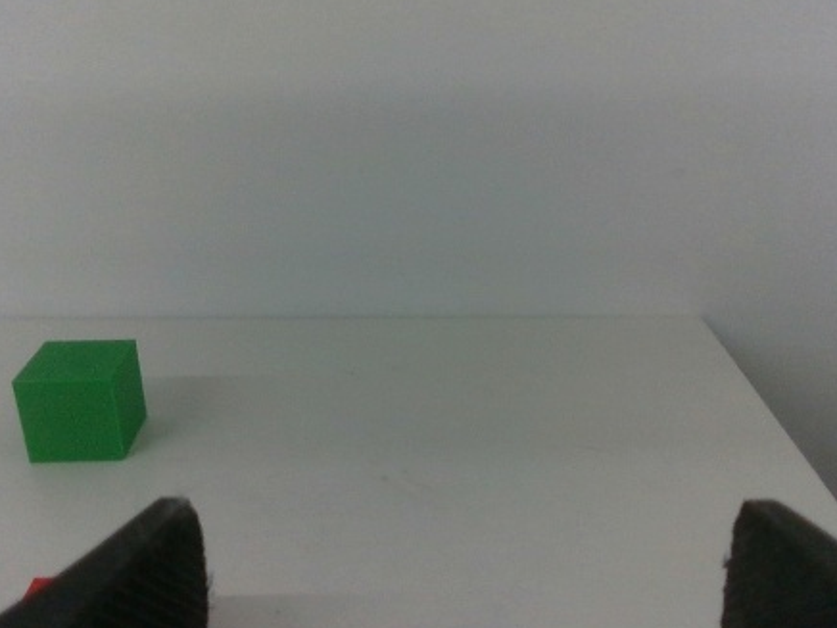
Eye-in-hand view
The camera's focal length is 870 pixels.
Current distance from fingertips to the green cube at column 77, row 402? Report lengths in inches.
15.4
